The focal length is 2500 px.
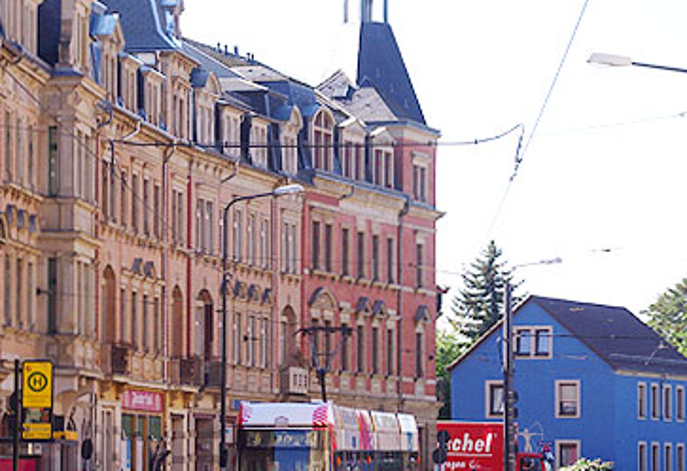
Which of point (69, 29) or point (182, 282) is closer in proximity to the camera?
point (69, 29)

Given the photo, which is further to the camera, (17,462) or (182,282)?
(182,282)

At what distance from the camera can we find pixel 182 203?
78.2 metres

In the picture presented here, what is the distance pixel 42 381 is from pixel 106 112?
102 feet

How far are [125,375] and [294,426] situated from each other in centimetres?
2169

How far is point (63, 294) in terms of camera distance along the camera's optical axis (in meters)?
63.2

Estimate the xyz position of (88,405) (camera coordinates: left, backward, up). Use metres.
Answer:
(6.90, -67.27, -4.60)

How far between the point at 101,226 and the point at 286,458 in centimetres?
2138

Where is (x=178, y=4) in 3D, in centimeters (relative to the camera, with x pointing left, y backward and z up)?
(524, -7953, 736)

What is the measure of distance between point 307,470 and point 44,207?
686 inches

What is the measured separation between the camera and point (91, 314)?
6555 centimetres

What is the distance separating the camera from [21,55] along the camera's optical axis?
194 ft

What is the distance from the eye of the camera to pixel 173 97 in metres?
77.1

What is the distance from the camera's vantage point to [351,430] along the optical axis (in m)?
51.6

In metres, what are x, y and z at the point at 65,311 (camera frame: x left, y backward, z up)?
(7.07, -63.31, -1.92)

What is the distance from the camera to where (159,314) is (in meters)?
76.2

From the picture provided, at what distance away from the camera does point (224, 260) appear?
7260 centimetres

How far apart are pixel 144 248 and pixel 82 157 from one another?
10166 millimetres

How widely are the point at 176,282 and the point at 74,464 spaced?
1221 cm

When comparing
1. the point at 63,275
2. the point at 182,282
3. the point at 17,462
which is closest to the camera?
the point at 17,462

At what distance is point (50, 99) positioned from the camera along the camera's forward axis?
6368 cm

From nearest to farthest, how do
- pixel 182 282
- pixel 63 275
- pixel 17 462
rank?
1. pixel 17 462
2. pixel 63 275
3. pixel 182 282
